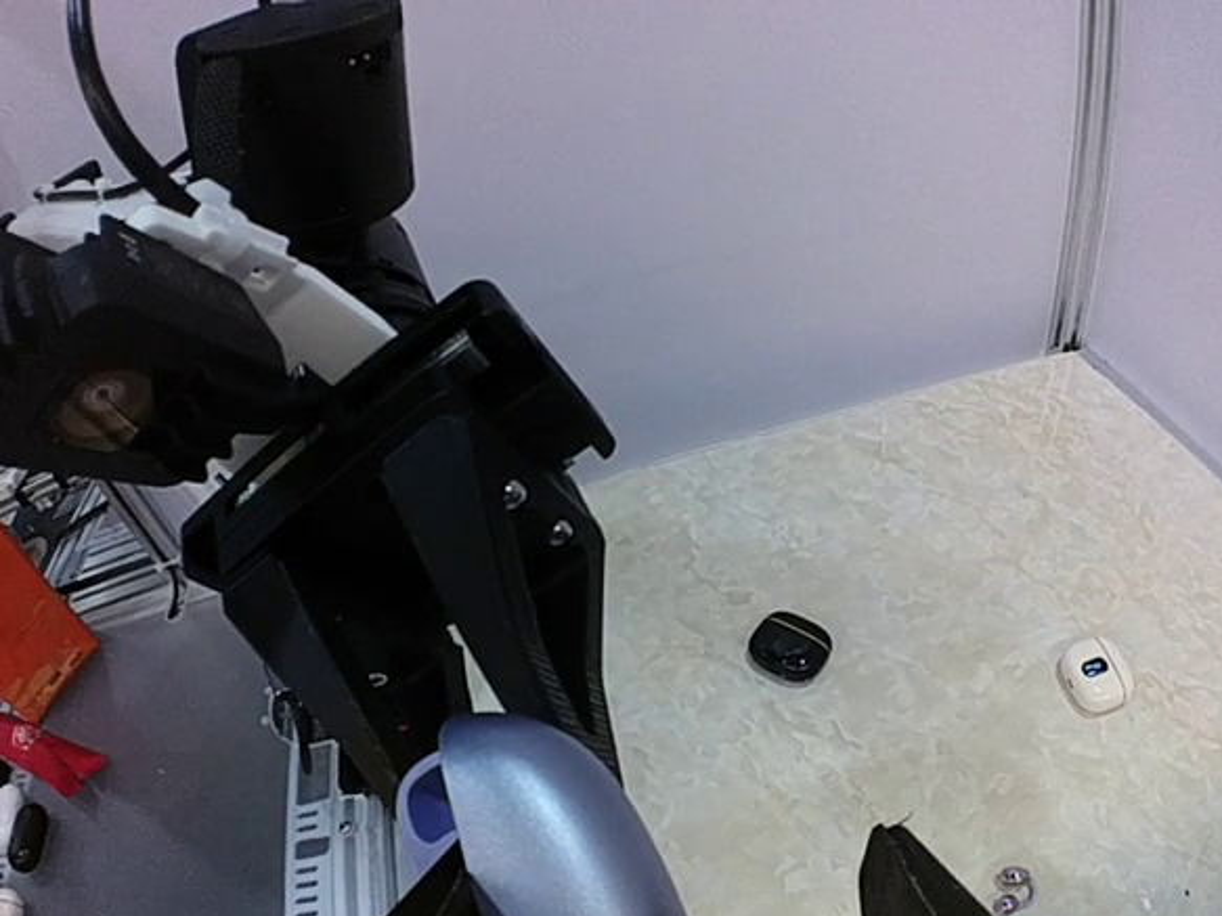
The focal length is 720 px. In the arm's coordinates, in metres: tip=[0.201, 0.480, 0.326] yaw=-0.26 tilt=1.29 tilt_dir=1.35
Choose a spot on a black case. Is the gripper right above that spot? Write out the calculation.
Black case: at (789, 646)
Spot straight below the gripper: (682, 868)
Offset right in the image ≈ 0.035 m
Offset up in the image ≈ 0.251 m
Image right, in the arm's axes = (cos(yaw), sin(yaw)) = (cos(-0.26), sin(-0.26)) = (0.966, -0.257)
Image up, in the arm's axes = (-sin(yaw), cos(yaw)) = (0.257, 0.966)
Move = offset right × image right + offset up × image up = 0.035 × (0.966, -0.257) + 0.251 × (0.257, 0.966) = (0.098, 0.233) m
New position = tip + move = (0.201, 0.480) + (0.098, 0.233) = (0.299, 0.713) m
Length of the move = √(0.098² + 0.233²) = 0.253 m
Lined up (within 0.02 m)? 0.253 ≥ 0.02, so no
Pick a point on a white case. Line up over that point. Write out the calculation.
White case: at (1093, 675)
Spot straight below the gripper: (682, 868)
Offset right in the image ≈ 0.234 m
Offset up in the image ≈ 0.191 m
Image right, in the arm's axes = (cos(yaw), sin(yaw)) = (cos(-0.26), sin(-0.26)) = (0.966, -0.257)
Image up, in the arm's axes = (-sin(yaw), cos(yaw)) = (0.257, 0.966)
Move = offset right × image right + offset up × image up = 0.234 × (0.966, -0.257) + 0.191 × (0.257, 0.966) = (0.275, 0.124) m
New position = tip + move = (0.201, 0.480) + (0.275, 0.124) = (0.476, 0.604) m
Length of the move = √(0.275² + 0.124²) = 0.302 m
Lined up to begin with (within 0.02 m)? 0.302 ≥ 0.02, so no
